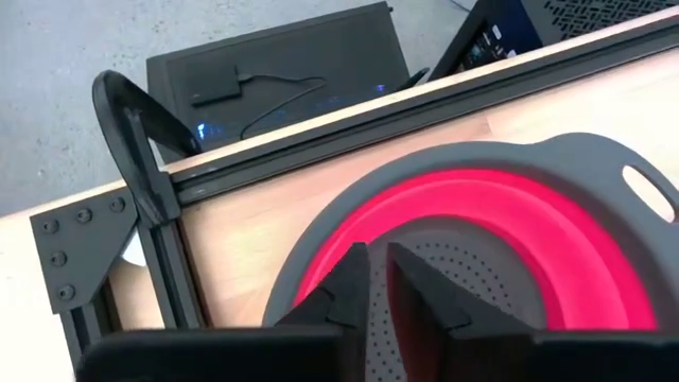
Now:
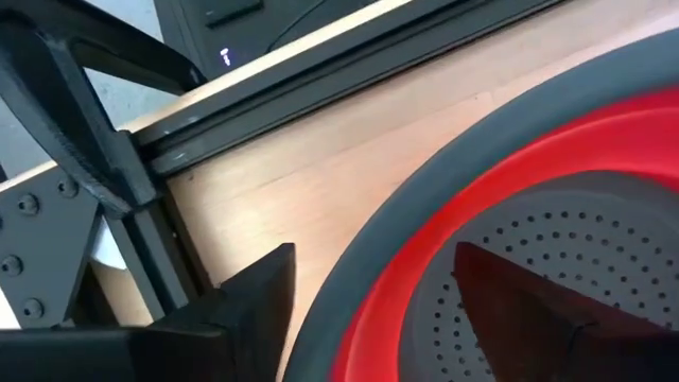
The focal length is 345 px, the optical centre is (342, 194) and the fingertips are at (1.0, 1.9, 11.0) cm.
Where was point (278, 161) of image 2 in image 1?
[263, 201]
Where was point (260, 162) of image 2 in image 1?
[251, 201]
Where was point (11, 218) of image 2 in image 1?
[68, 223]
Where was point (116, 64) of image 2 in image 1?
[157, 130]
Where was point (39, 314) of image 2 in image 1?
[71, 296]
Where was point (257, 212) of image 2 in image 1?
[242, 235]
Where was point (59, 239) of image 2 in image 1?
[101, 241]
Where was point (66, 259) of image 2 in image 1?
[102, 256]
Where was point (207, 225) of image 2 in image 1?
[205, 242]
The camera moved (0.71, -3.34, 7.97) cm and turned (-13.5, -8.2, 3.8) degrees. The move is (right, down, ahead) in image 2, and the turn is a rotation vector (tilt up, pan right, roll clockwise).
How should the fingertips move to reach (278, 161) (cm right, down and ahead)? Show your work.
In image 1: (263, 201)
Lens distortion: small
Corrected for the turn = (263, 201) rotated by (13.5, 8.2, -3.8) degrees = (311, 123)
Disparity in y = 123 - 161 = -38 px
Pixels from centre = 123 - 194 = -71 px
Depth = (focal length · move down - pixels from centre · move ahead) / disparity = (345 · (-3.34) - (-71) · 7.97) / (-38) = (-1152.3 - (-565.87)) / (-38) = -586.43 / (-38) = 15.4 cm
Right of the camera = (x - centre x) · depth / focal length = (278 - 342) · 15.4 / 345 = -2.9 cm
Down from the camera = (y - centre y) · depth / focal length = (161 - 194) · 15.4 / 345 = -1.5 cm
Offset = (right, down, depth) - fingertips = (-2.9, -1.5, 15.4) - (1.0, 1.9, 11.0) = (-3.9, -3.4, 4.4) cm
Between the fingers? no
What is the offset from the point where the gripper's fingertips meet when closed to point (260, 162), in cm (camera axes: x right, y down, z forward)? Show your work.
In image 1: (251, 201)
Lens distortion: small
Corrected for the turn = (251, 201) rotated by (13.5, 8.2, -3.8) degrees = (299, 124)
Disparity in x = 299 - 260 = 39 px
Pixels from centre = 299 - 342 = -43 px
Depth = (focal length · move right - pixels from centre · move ahead) / disparity = (345 · 0.71 - (-43) · 7.97) / 39 = (244.95 - (-342.71)) / 39 = 587.66 / 39 = 15.1 cm
Right of the camera = (x - centre x) · depth / focal length = (260 - 342) · 15.1 / 345 = -3.6 cm
Down from the camera = (y - centre y) · depth / focal length = (162 - 194) · 15.1 / 345 = -1.4 cm
Offset = (right, down, depth) - fingertips = (-3.6, -1.4, 15.1) - (1.0, 1.9, 11.0) = (-4.6, -3.3, 4.1) cm
Between the fingers? no
